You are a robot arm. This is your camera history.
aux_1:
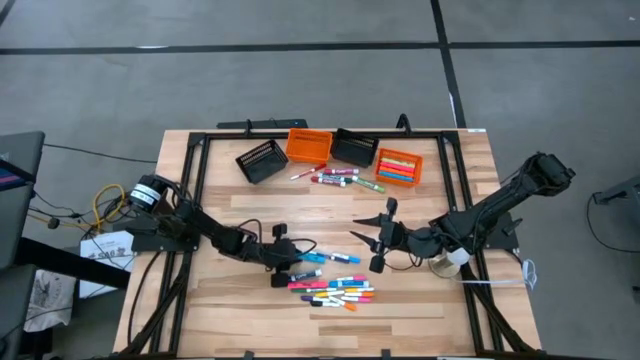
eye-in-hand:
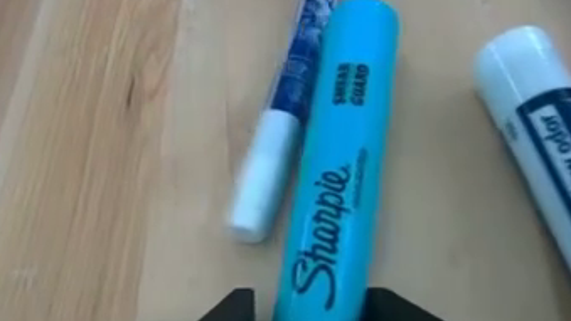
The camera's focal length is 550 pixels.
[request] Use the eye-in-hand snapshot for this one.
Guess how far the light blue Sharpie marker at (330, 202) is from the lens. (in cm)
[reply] Approximately 10.5 cm.
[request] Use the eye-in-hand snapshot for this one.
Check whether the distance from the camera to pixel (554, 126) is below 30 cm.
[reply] yes
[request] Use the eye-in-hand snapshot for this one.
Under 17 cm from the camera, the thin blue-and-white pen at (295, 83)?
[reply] yes
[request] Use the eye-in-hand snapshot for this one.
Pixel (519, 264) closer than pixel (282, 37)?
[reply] yes
